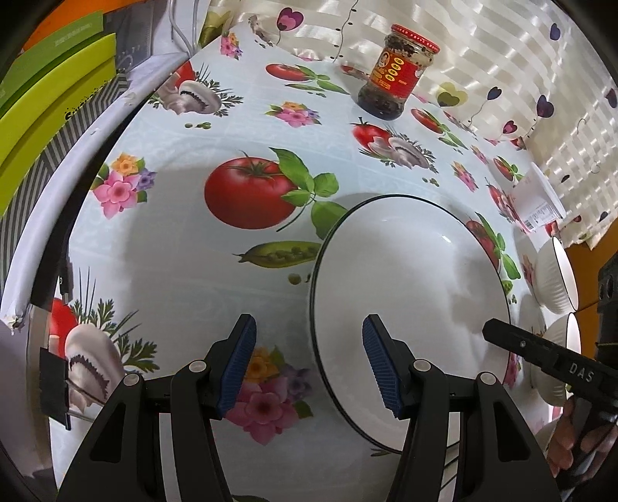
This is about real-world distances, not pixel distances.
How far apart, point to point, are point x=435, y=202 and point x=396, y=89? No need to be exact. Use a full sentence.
The vector from point x=435, y=202 to point x=396, y=89 has a length of 15 centimetres.
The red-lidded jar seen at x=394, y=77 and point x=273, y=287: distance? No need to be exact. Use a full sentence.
The distance from the red-lidded jar seen at x=394, y=77 to point x=273, y=287 is 28 centimetres.
